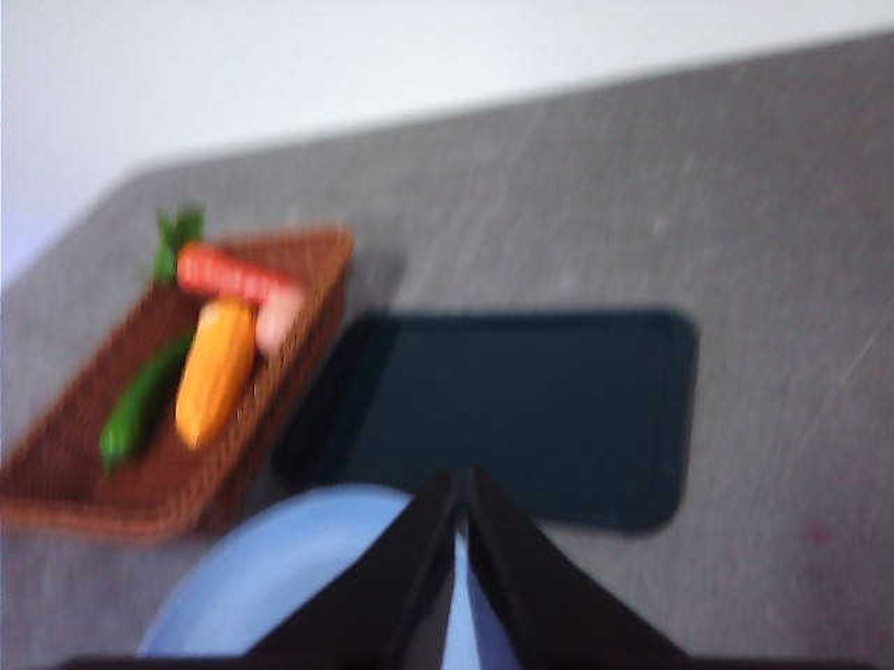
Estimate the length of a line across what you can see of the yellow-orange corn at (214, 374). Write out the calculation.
Real size: about 4.3 cm
Endpoints: (186, 366), (244, 383)
Size in the image = sqrt((244 - 186)^2 + (383 - 366)^2) = 60 px
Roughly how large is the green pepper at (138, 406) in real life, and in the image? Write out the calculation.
Real size: about 12.3 cm
Endpoints: (105, 465), (179, 337)
Size in the image = sqrt((179 - 105)^2 + (465 - 337)^2) = 148 px
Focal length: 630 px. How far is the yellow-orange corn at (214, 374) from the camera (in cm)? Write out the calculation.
Depth = focal length * real size / size in the image = 630 * 4.3 / 60 = 45.1 cm
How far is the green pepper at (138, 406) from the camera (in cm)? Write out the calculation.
Depth = focal length * real size / size in the image = 630 * 12.3 / 148 = 52.4 cm
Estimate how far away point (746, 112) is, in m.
0.570
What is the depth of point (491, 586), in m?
0.085
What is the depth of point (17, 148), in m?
1.079
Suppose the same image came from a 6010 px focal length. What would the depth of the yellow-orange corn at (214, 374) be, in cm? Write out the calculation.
Depth = focal length * real size / size in the image = 6010 * 4.3 / 60 = 430.7 cm
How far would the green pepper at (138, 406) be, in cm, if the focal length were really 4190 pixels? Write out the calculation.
Depth = focal length * real size / size in the image = 4190 * 12.3 / 148 = 348.2 cm
